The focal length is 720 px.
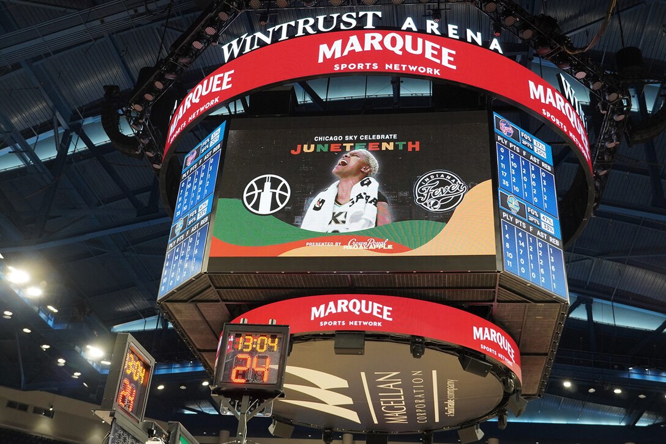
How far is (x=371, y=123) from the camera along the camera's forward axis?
458 inches

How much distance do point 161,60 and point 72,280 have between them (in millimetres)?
14122

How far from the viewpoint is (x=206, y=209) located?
11164 millimetres

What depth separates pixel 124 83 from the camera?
17.7 m

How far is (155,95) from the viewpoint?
13.5 metres

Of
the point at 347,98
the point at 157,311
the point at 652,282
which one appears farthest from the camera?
the point at 157,311

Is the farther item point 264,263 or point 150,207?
point 150,207

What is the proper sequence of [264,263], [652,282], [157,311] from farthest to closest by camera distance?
[157,311] > [652,282] > [264,263]

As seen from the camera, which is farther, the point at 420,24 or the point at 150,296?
the point at 150,296

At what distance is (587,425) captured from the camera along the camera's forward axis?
27.2 m

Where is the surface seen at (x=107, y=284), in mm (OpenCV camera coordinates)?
(-7938, 2197, 25406)

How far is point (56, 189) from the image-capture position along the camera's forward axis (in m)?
18.8

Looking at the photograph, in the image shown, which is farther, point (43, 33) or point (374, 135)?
point (43, 33)

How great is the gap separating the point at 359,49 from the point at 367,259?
10.8 feet

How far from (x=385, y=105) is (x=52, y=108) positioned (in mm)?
8166

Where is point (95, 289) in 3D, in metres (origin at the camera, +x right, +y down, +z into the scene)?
(-8.42, 2.38, 25.55)

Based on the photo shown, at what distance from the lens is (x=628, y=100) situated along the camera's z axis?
41.8 ft

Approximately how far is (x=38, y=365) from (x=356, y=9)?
63.7ft

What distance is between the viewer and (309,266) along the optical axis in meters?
10.2

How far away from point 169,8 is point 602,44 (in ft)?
31.0

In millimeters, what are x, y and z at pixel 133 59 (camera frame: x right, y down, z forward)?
(-4741, -3848, 17125)

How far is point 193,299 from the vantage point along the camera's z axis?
11.1 m

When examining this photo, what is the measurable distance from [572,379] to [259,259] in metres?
16.5
